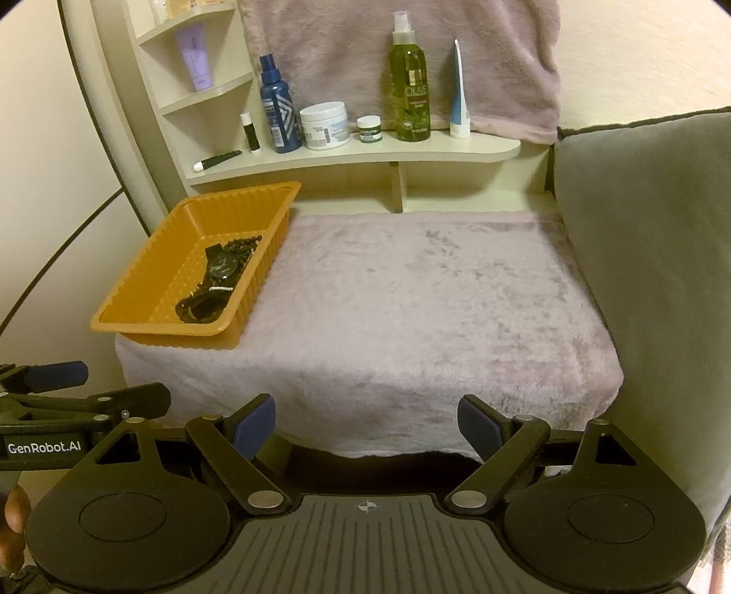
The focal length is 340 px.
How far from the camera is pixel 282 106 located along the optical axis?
1.371 ft

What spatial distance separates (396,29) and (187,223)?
406 millimetres

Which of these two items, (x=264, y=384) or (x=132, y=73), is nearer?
(x=264, y=384)

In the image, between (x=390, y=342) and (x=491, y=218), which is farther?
(x=491, y=218)

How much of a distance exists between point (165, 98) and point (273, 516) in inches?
21.87

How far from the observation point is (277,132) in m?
0.44

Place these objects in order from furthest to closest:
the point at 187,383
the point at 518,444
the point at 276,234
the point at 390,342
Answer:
the point at 276,234
the point at 187,383
the point at 390,342
the point at 518,444

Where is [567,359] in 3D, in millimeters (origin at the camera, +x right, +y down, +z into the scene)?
(182, 54, 272)

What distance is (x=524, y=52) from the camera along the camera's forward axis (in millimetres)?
330

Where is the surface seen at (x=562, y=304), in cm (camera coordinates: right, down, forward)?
(20.2, 0.6, 31.6)

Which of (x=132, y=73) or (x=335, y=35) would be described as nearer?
(x=335, y=35)

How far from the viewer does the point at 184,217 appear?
18.74 inches

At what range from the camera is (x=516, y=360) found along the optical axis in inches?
11.02

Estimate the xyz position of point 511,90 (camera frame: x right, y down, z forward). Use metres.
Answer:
(0.193, -0.279, 0.375)

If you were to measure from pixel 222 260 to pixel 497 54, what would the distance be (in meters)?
0.44

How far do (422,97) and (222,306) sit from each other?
13.65 inches

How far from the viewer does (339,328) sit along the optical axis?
0.34m

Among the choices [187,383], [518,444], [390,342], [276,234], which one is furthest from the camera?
[276,234]

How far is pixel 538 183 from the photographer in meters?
0.48

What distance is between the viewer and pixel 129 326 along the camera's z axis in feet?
1.03

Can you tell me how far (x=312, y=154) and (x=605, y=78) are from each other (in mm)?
451

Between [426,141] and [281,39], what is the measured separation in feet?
0.84

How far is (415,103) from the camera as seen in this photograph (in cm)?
38.7
